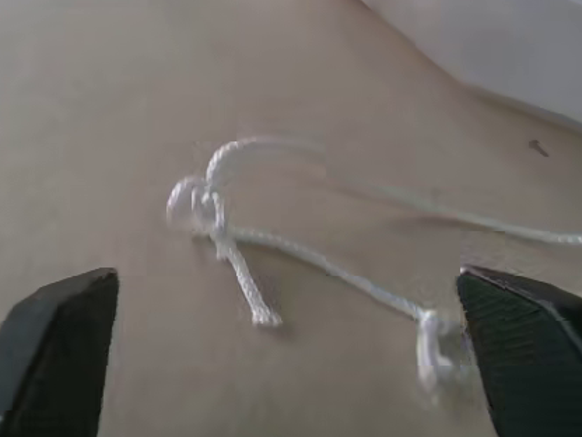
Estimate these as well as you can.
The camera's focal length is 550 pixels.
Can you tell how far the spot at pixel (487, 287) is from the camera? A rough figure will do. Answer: It's 4 inches away.
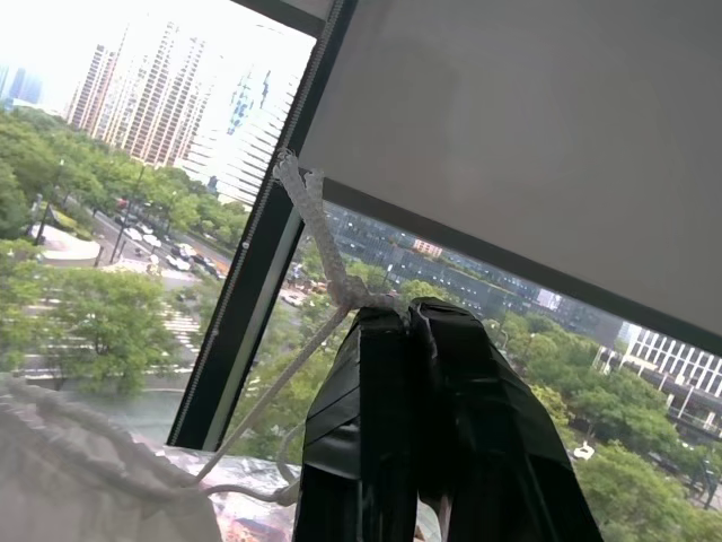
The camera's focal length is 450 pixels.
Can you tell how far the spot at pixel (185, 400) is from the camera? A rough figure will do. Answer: It's 25 inches away.
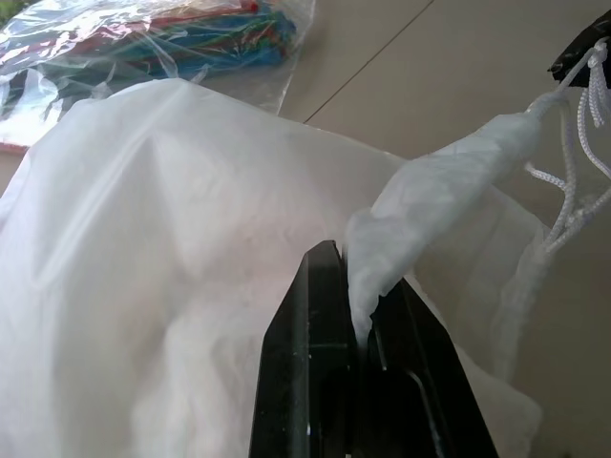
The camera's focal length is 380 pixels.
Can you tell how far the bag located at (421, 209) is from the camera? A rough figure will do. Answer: It's 3 inches away.
